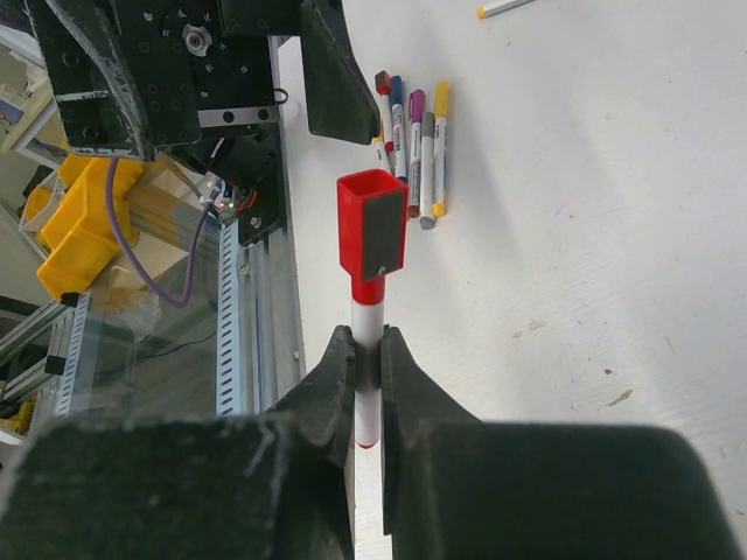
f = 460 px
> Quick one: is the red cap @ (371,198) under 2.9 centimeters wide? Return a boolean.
True
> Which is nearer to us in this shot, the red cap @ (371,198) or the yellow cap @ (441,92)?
The red cap.
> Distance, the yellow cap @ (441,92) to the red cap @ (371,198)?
14.4 inches.
